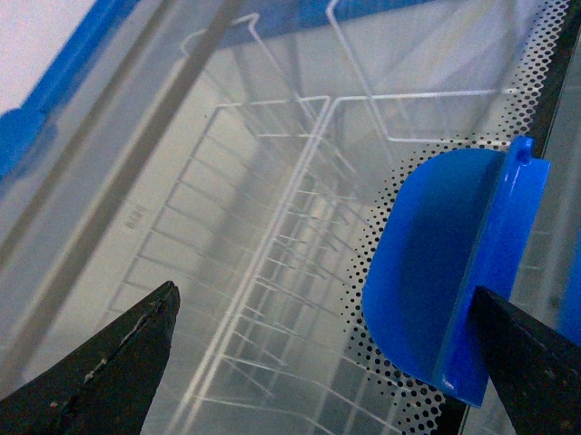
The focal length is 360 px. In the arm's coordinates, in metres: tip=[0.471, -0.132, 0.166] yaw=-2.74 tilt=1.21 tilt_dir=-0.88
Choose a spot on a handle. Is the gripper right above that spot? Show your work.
Handle: at (444, 271)
Going straight down, the gripper lands at: (358, 320)
Offset right in the image ≈ 0.029 m
Offset up in the image ≈ 0.009 m
Image right, in the arm's axes = (cos(yaw), sin(yaw)) = (cos(-2.74), sin(-2.74)) = (-0.920, -0.391)
Image up, in the arm's axes = (-sin(yaw), cos(yaw)) = (0.391, -0.920)
Move = offset right × image right + offset up × image up = 0.029 × (-0.920, -0.391) + 0.009 × (0.391, -0.920) = (-0.023, -0.020) m
Target = tip + move = (0.471, -0.132) + (-0.023, -0.020) = (0.448, -0.152) m
Distance to move = √((-0.023)² + (-0.020)²) = 0.030 m
Lined up (within 0.02 m)? 0.030 ≥ 0.02, so no
